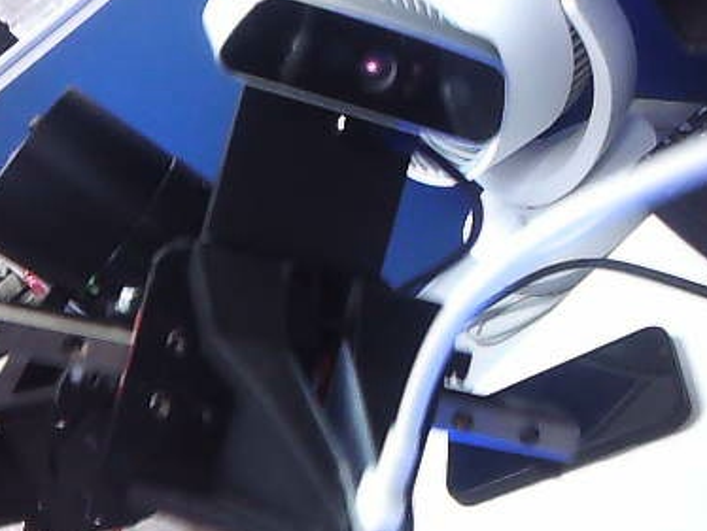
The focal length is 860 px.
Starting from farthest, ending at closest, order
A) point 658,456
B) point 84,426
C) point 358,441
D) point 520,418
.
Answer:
point 658,456, point 84,426, point 520,418, point 358,441

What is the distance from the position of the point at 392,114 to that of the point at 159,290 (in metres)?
0.072

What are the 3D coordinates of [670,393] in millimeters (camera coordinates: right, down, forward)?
(187, 76, 522)

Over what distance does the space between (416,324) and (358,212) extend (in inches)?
1.37

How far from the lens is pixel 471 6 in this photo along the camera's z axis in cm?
65.5

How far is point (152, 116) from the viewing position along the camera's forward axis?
80.0 centimetres

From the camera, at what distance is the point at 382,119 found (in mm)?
215

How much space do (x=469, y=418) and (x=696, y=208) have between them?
44.5 cm

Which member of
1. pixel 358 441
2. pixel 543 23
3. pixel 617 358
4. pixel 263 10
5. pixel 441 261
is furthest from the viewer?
pixel 441 261

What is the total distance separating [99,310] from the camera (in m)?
0.282

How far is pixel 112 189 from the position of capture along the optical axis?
27.7cm

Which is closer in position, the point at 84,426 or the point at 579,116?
the point at 84,426

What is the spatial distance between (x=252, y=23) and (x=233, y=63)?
11 mm

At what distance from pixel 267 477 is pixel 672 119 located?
2.332 feet

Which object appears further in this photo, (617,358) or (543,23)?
(543,23)

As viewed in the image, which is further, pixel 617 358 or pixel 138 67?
pixel 138 67

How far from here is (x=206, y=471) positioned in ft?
0.660

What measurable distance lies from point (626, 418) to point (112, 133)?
1.217 ft

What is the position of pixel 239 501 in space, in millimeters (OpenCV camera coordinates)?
(-24, 49, 183)

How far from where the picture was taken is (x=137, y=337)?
0.655ft

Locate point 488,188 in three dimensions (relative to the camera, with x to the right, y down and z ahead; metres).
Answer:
(0.133, -0.076, 0.845)

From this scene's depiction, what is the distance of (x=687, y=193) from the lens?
0.638 meters

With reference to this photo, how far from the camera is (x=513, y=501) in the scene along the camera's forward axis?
55.8 centimetres
